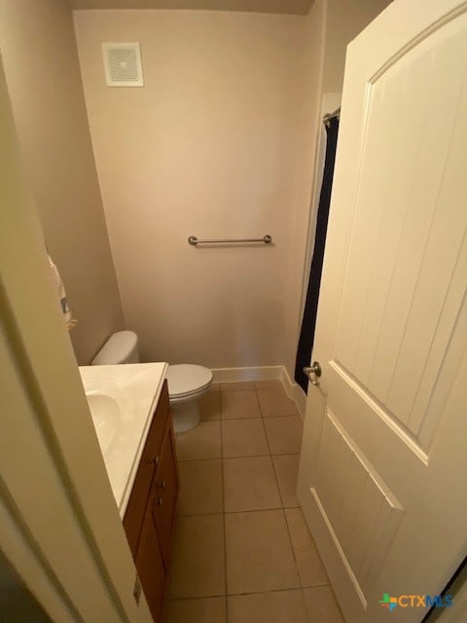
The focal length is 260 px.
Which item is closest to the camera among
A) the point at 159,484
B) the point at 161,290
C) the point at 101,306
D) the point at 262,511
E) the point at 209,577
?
the point at 159,484

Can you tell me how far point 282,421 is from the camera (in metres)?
1.89

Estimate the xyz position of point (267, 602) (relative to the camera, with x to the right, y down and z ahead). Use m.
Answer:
(0.13, 1.16, 1.03)

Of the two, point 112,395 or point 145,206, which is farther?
point 145,206

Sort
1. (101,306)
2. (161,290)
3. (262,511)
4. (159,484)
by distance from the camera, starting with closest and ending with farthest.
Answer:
(159,484), (262,511), (101,306), (161,290)

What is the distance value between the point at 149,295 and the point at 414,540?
1848 mm

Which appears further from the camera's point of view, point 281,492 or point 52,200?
point 281,492

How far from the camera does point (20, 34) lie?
3.33 feet

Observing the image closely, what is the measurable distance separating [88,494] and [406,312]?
2.30 feet

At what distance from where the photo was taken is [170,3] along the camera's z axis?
135 centimetres

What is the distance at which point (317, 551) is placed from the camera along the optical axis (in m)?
1.18

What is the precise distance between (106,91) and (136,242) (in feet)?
2.81

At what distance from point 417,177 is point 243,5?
1606 millimetres

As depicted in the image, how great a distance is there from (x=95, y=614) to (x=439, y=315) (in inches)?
30.4

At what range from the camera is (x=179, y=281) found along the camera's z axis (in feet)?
6.39

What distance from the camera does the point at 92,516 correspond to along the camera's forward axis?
1.14 feet

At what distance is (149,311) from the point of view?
201cm

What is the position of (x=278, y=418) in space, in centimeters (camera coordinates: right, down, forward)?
(34, 79, 192)

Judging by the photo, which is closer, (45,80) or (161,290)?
(45,80)

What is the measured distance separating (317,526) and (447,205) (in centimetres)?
132

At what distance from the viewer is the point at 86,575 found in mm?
345

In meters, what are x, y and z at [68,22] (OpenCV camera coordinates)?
(-0.85, -1.49, 1.34)

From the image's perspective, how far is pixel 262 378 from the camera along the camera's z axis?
91.5 inches
